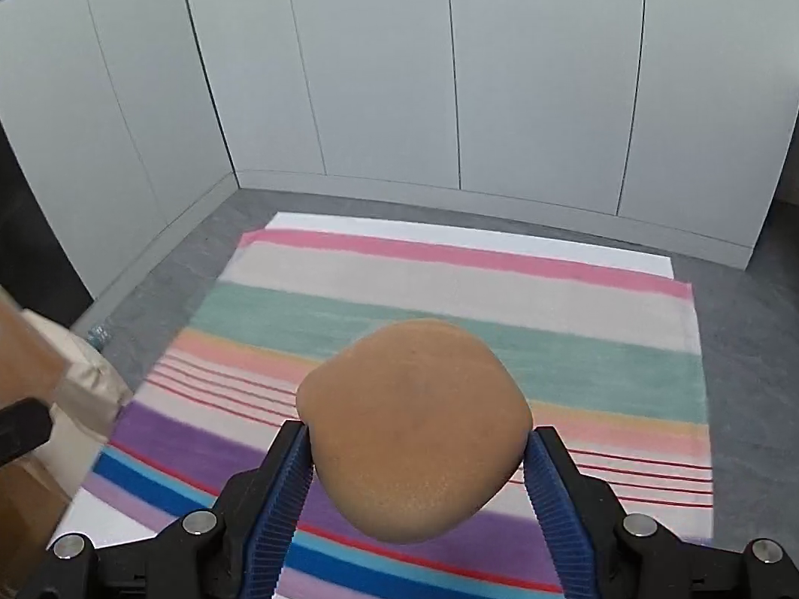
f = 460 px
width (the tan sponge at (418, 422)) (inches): 2.3
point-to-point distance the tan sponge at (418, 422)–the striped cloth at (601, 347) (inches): 14.4
